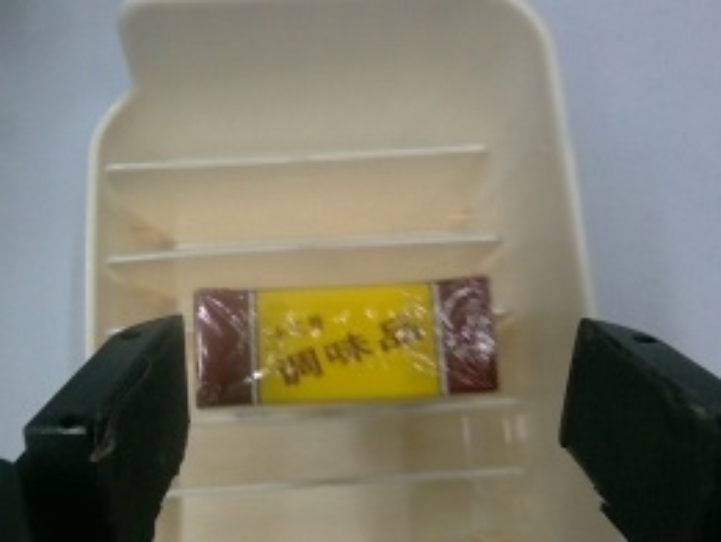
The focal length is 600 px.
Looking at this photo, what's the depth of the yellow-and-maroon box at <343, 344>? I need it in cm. about 11.5 centimeters
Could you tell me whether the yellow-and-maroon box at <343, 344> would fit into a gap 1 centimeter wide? no
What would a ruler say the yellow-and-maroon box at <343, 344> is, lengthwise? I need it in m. about 0.057 meters
